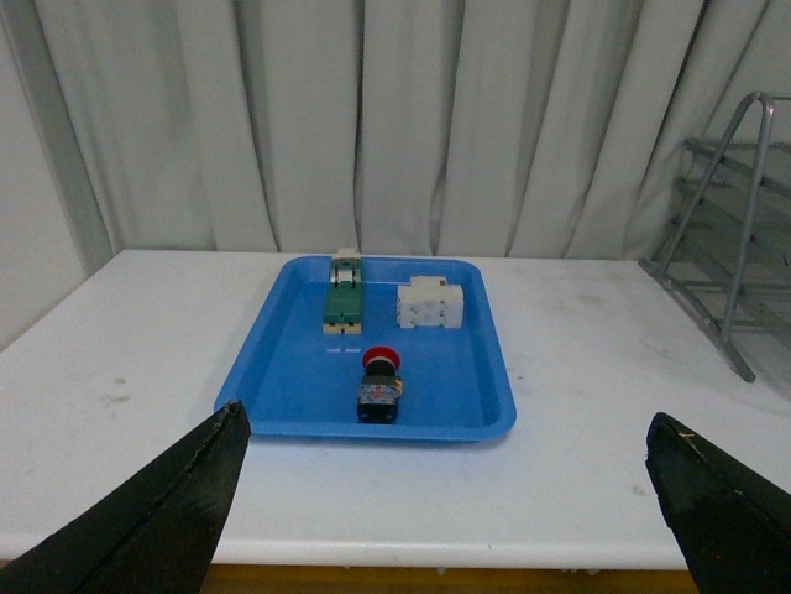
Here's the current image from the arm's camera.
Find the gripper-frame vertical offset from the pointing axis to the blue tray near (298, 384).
down by 25.2 cm

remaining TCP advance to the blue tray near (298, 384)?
31.8 cm

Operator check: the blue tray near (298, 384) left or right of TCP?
left

